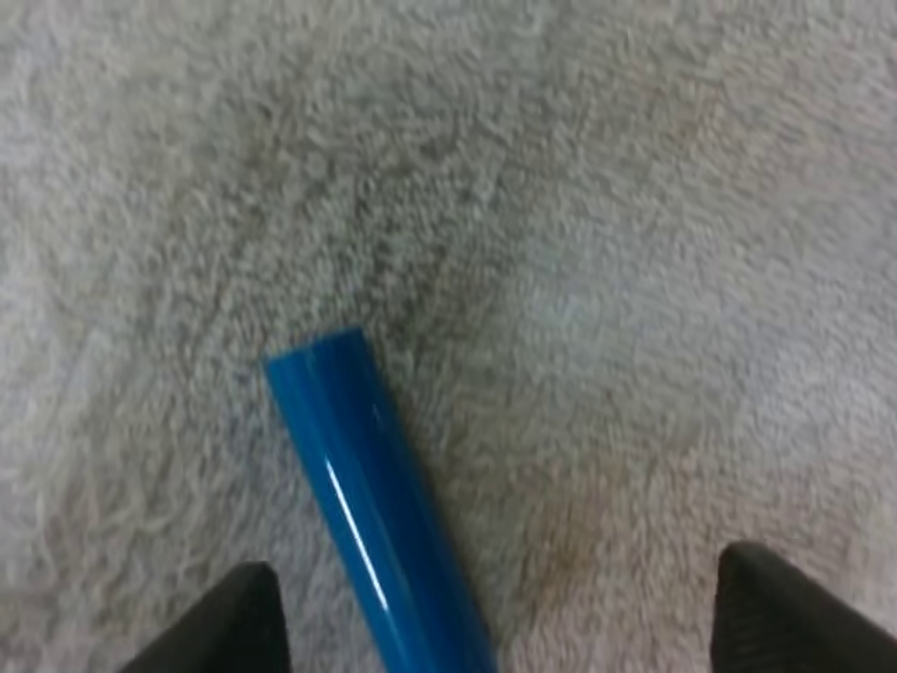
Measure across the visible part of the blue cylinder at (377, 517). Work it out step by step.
True size: about 1.8 cm
Edge pixels: (332, 536), (428, 496)
Size in pixels = sqrt((428 - 332)^2 + (536 - 496)^2) = 104 px
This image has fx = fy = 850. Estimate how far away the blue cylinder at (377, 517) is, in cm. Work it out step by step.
Distance = focal length * true size / size in pixels = 850 * 1.8 / 104 = 14.7 cm
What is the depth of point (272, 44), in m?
0.15
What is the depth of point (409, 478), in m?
0.15
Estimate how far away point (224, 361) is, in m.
0.15
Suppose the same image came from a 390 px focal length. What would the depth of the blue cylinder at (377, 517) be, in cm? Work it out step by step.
Distance = focal length * true size / size in pixels = 390 * 1.8 / 104 = 6.8 cm
